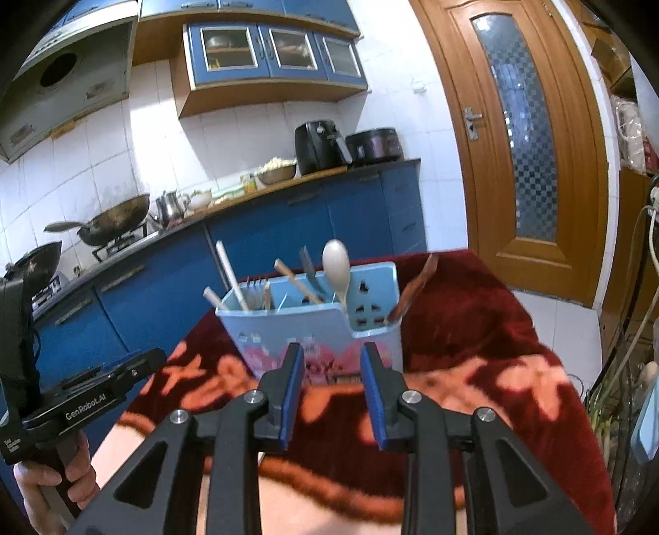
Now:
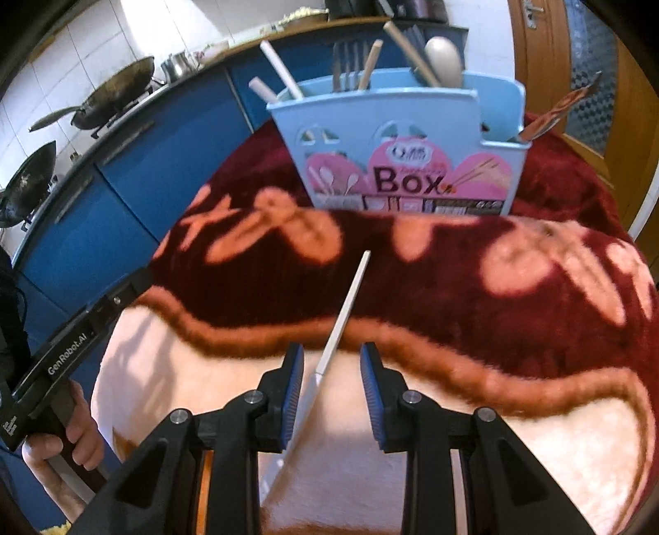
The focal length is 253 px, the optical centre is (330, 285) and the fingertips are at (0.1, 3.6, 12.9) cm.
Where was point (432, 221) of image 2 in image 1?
[332, 391]
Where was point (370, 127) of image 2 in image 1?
[277, 333]
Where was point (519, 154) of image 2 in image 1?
[391, 335]
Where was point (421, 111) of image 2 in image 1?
[306, 323]
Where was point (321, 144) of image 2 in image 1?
[250, 342]
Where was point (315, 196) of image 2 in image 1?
[254, 371]
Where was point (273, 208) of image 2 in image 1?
[228, 375]
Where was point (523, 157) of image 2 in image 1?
[398, 333]
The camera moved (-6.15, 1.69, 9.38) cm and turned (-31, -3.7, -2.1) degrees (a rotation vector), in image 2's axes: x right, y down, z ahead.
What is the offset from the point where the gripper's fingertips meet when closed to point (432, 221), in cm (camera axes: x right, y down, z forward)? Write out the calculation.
Match in image 1: (332, 391)
Lens distortion: too large to triangulate
Estimated depth ≈ 18.2 cm
Right of the camera ≈ 8.0 cm
Down from the camera ≈ -5.0 cm
From the fingertips = (right, down, depth) − fingertips = (8.0, -5.0, 18.2) − (0.1, 3.6, 12.9) = (7.9, -8.6, 5.3) cm
Is that point where the fingertips would close? no
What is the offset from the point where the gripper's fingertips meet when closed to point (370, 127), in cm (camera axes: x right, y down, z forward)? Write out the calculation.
Match in image 1: (277, 333)
Lens distortion: too large to triangulate
Estimated depth ≈ 13.9 cm
Right of the camera ≈ 2.6 cm
Down from the camera ≈ -10.2 cm
From the fingertips = (right, down, depth) − fingertips = (2.6, -10.2, 13.9) − (0.1, 3.6, 12.9) = (2.5, -13.8, 1.0) cm
Is that point where the fingertips would close? no
